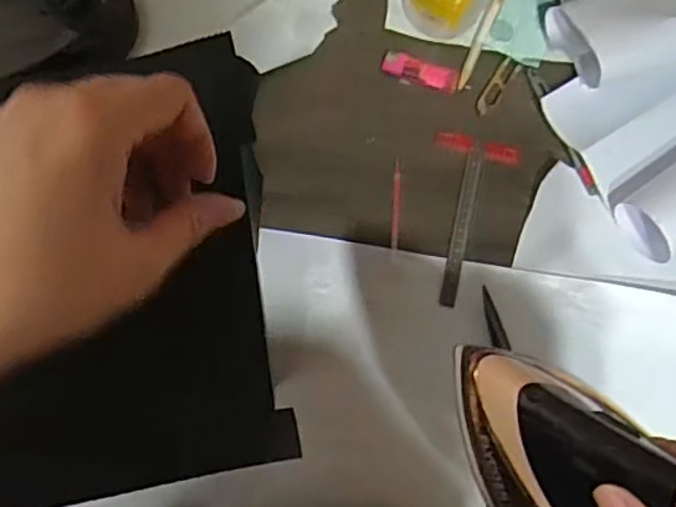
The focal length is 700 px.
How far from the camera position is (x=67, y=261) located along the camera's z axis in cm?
22.2

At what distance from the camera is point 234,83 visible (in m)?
0.348

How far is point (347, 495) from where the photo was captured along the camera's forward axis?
0.616m

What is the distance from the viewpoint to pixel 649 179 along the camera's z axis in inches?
26.99

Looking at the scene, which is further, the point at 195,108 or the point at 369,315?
the point at 369,315

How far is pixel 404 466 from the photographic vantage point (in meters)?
0.626

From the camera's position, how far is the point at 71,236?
0.222 metres

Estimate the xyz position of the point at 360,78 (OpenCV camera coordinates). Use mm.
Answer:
(23, -173, 692)

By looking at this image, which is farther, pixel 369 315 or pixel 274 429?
pixel 369 315

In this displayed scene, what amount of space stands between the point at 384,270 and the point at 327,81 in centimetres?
19.4

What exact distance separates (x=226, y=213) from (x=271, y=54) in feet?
1.361

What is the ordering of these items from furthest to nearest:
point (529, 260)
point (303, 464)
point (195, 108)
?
point (529, 260)
point (303, 464)
point (195, 108)

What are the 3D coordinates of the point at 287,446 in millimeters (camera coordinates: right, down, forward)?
(-23, 87, 313)

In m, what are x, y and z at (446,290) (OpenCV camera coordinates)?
(0.104, 0.035, 0.672)

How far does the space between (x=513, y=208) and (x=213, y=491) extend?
1.270ft

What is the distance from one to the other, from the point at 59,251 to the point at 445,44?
571 mm

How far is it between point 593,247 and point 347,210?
24.1cm

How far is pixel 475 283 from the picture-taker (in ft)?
2.204

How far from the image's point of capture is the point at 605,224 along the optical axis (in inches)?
26.83

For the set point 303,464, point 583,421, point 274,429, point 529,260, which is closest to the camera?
point 274,429

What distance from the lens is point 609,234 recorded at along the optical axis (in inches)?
26.74

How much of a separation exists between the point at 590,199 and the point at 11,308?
59.5cm
